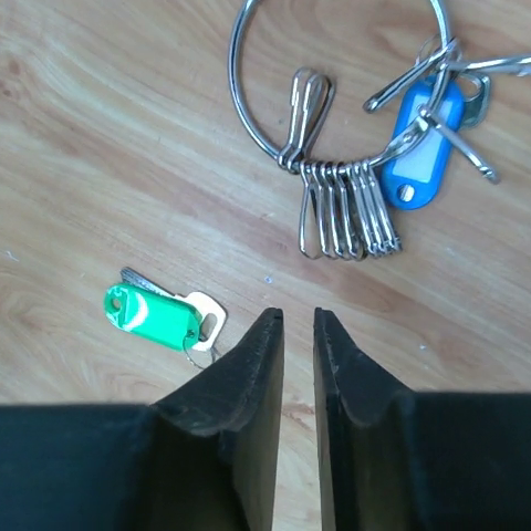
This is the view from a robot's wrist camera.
**Putting the green tag at (158, 318) into the spot the blue-tagged key at (413, 174) currently occupies means moving it which way in the image, left or right?**
right

**If the image centre were the origin and the x-axis pointed right, would the green tag at (158, 318)'s x value be negative or positive?**
negative

**Suppose the picture is drawn on a screen starting at its bottom row. Which shows up first, the blue-tagged key at (413, 174) or the green tag at (158, 318)?**
the green tag

